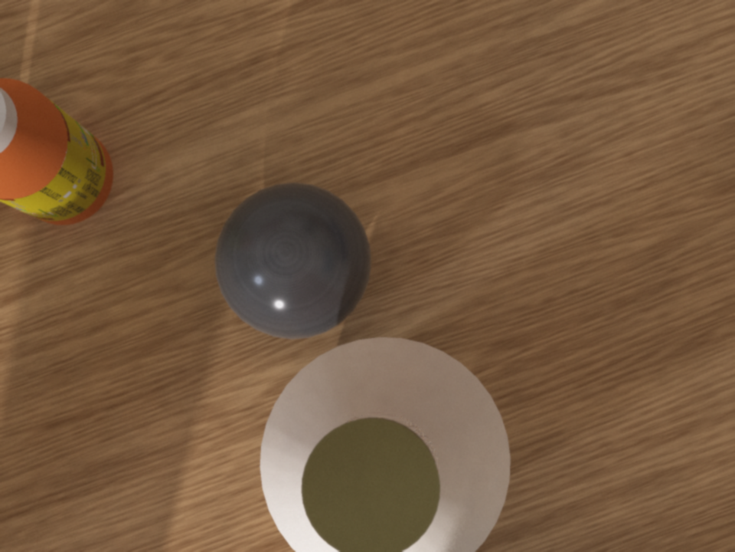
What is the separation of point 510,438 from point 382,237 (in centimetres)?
10.6

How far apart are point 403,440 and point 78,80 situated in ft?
1.220

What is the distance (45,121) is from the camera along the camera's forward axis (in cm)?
49.9

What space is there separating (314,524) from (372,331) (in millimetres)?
306

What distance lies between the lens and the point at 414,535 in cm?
27.8

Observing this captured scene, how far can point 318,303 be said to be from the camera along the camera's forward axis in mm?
529

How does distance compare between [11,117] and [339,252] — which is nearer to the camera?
[11,117]

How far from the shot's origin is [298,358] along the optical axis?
1.917ft

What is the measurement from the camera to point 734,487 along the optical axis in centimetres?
57.1

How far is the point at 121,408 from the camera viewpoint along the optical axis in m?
0.585

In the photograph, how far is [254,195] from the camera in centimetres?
54.4

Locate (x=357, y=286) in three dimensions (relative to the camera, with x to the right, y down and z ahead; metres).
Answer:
(-0.004, 0.004, 0.539)

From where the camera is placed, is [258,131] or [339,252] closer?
[339,252]

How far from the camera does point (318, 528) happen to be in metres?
0.279

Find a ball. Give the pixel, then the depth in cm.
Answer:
[292,261], 52.2 cm

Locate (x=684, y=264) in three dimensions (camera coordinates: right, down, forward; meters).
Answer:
(0.142, -0.005, 0.581)

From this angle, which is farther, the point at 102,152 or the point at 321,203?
the point at 102,152

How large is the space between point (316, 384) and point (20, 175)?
180 millimetres
